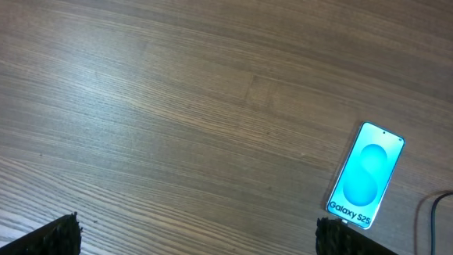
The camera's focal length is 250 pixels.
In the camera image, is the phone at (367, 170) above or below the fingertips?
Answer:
Above.
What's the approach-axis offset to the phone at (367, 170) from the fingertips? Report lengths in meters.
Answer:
0.24 meters.
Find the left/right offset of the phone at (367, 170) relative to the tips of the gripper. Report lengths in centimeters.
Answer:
Right by 24 centimeters.
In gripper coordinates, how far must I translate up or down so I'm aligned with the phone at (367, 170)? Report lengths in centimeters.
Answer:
Down by 13 centimeters.
